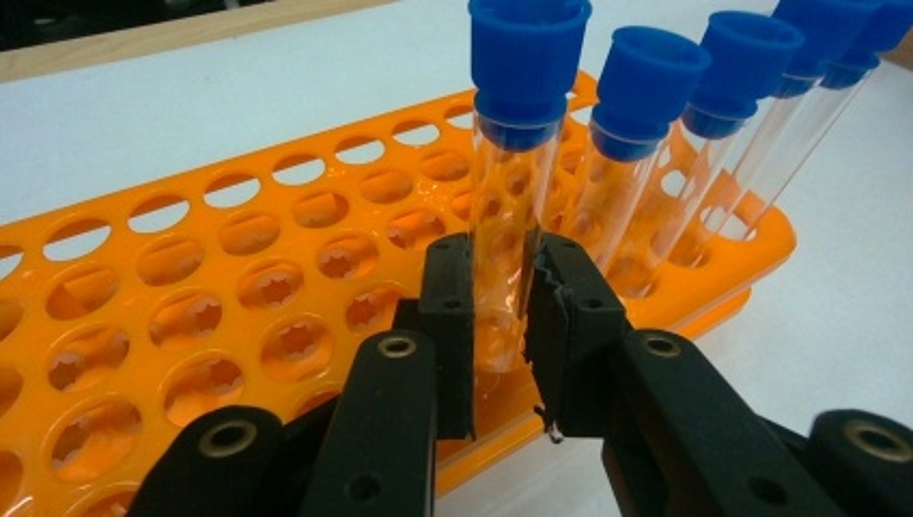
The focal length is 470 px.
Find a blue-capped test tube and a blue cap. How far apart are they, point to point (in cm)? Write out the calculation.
Blue-capped test tube: at (657, 61), depth: about 7.4 cm
Blue cap: at (528, 31), depth: about 5.4 cm
Gap across the image: about 2.4 cm
Depth gap = 7.4 - 5.4 = 2.0 cm
Distance = sqrt(gap across the image^2 + depth gap^2) = sqrt(2.4^2 + 2.0^2) = 3.1 cm
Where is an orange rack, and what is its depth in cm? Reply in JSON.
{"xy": [201, 287], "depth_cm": 12.8}
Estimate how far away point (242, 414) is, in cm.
6.2
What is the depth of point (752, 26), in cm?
8.4
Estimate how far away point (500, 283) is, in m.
0.085
